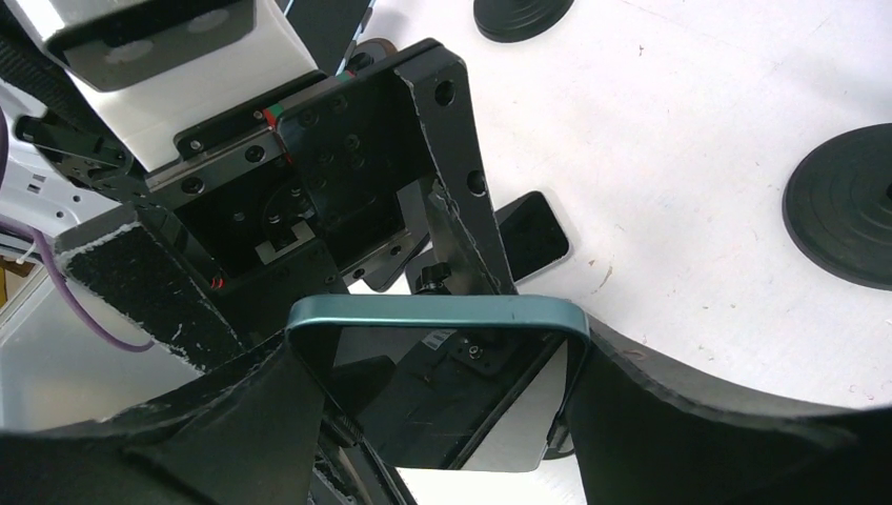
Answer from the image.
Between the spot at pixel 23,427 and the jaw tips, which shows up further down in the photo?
the spot at pixel 23,427
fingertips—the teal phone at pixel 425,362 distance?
roughly 0.038 meters
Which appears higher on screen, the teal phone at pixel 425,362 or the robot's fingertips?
the robot's fingertips
